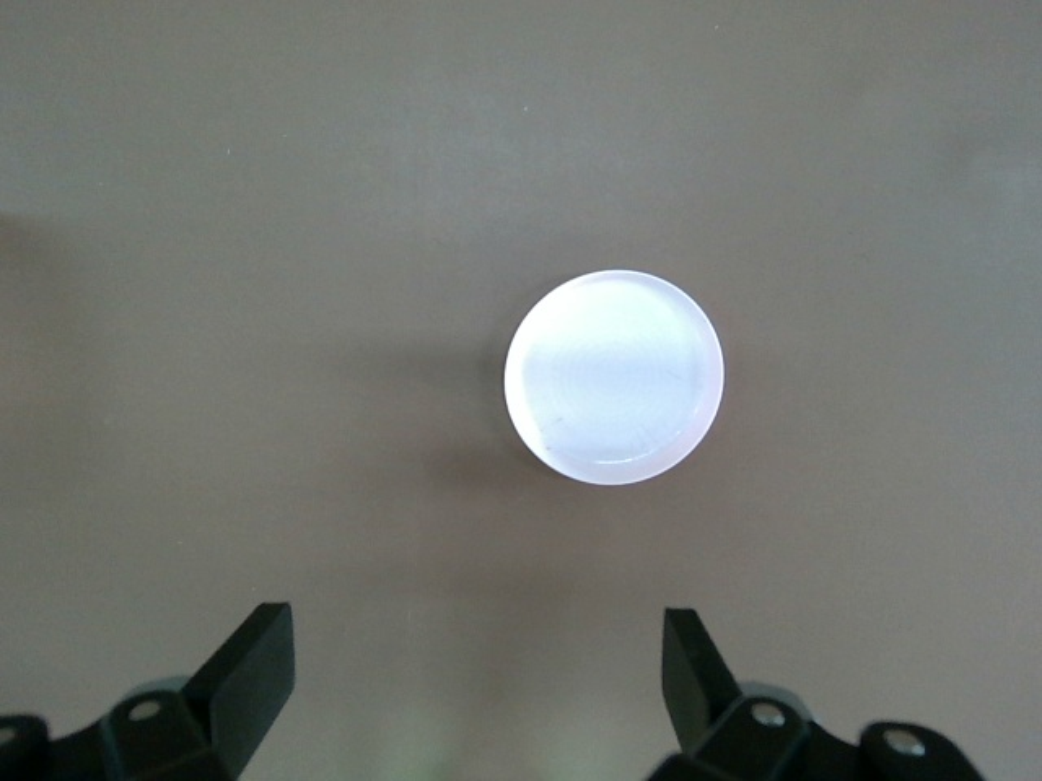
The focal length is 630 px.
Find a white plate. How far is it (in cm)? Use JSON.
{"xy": [612, 378], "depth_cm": 54.5}
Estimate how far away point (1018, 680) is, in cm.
61.9
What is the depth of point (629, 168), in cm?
51.0
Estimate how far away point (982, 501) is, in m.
0.579
